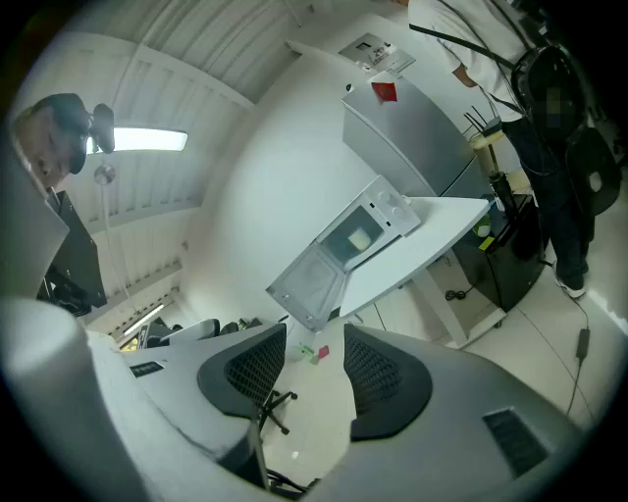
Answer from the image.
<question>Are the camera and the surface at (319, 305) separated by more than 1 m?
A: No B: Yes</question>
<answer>A</answer>
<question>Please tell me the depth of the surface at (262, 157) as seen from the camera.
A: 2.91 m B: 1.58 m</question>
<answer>B</answer>
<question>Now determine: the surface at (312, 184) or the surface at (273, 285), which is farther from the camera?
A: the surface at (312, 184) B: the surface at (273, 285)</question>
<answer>A</answer>
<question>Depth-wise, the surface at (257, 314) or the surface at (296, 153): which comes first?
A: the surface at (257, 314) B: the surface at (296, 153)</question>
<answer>B</answer>
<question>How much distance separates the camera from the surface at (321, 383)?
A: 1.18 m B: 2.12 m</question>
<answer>A</answer>
